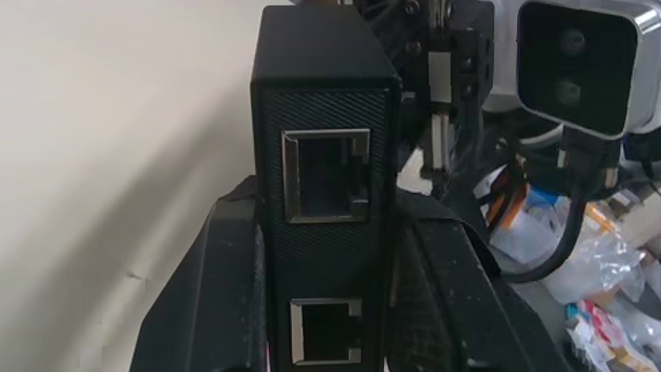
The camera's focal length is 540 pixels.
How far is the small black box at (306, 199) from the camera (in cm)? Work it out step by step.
Actual span ≈ 2.0 cm
Opposite edges: (258, 199), (392, 199)
Span in the image = 392 − 258 = 134 px
Distance from the camera = focal length × actual span / span in the image = 540 × 2.0 / 134 = 8.1 cm
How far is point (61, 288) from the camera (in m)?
0.210
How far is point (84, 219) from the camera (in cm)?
24.2
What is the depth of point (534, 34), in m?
0.160
